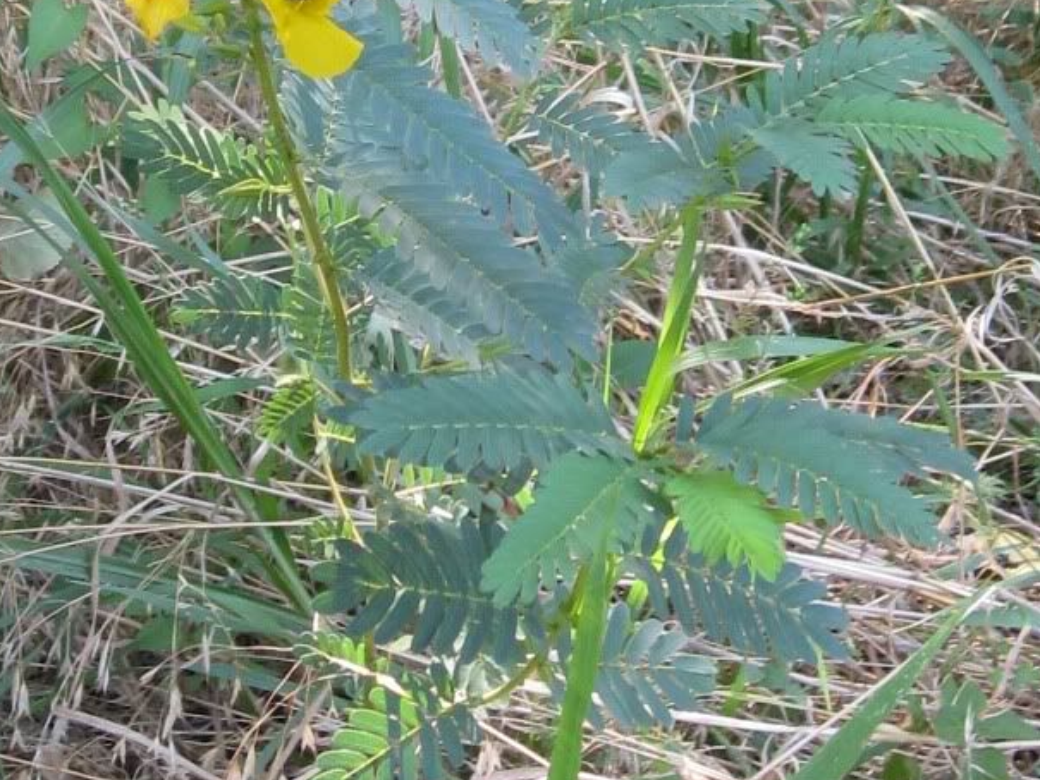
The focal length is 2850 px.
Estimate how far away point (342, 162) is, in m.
0.688
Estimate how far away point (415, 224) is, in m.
0.678
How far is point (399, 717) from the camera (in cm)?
67.9
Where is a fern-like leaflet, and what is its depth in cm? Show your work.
Position in the image: (831, 463)
Edge pixels: (700, 425), (968, 476)
Size in the image = sqrt((968 - 700)^2 + (476 - 425)^2) = 273 px
True size: about 5.8 cm
Distance = focal length * true size / size in the image = 2850 * 5.8 / 273 = 60.5 cm
